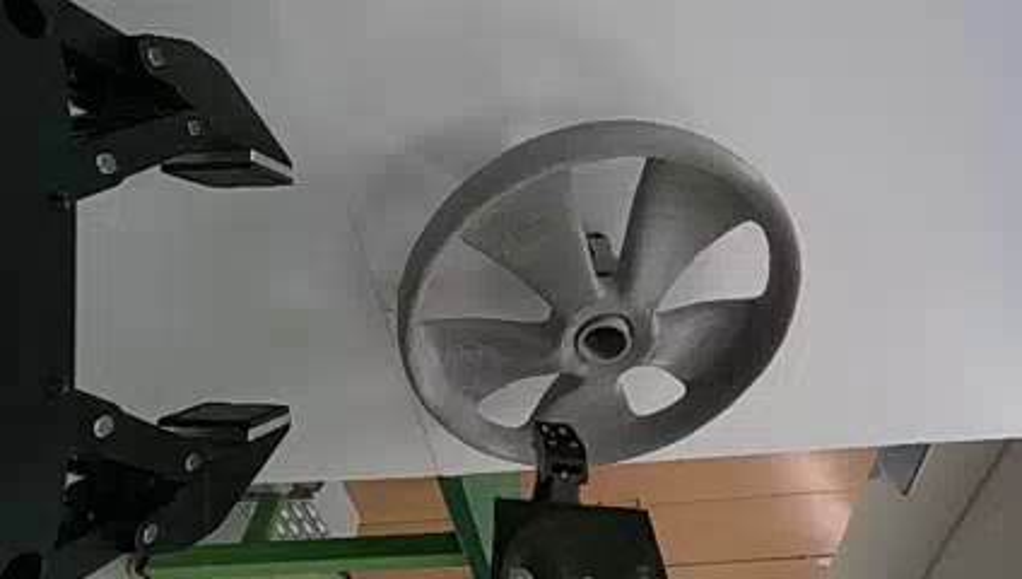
the gray spoked wheel width, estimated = 27.0 cm
lens-to-gray spoked wheel distance = 41.1 cm
